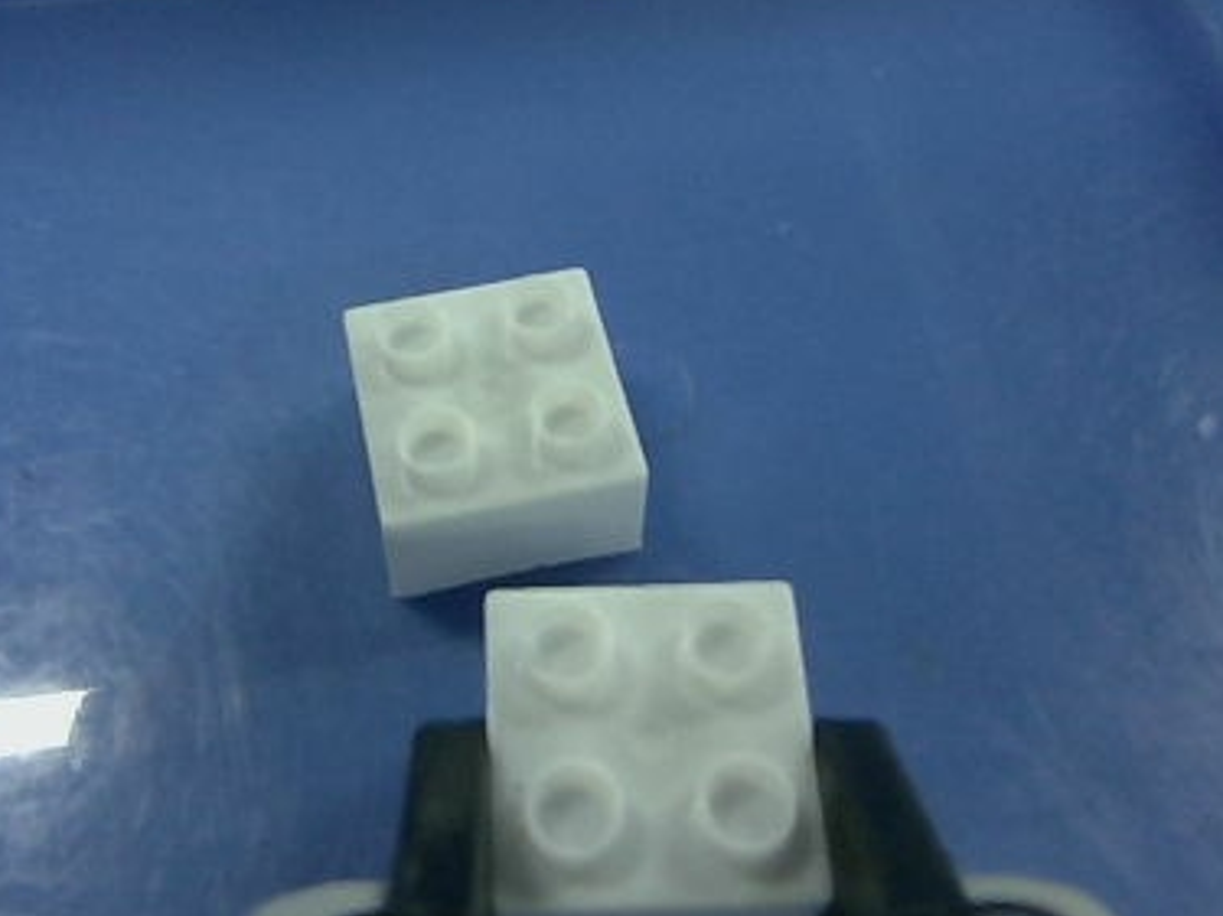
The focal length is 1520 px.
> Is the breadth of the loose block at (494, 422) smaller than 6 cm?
yes
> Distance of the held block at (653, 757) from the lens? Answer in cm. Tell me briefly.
It's about 14 cm away.
